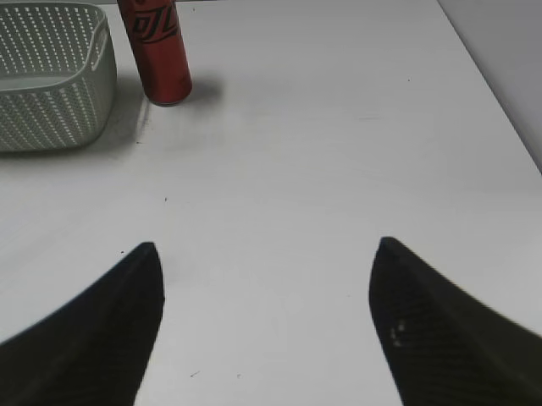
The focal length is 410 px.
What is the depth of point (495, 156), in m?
0.436
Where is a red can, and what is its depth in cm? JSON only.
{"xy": [157, 50], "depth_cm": 46.9}
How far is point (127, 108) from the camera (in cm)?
52.2
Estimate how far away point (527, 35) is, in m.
0.457
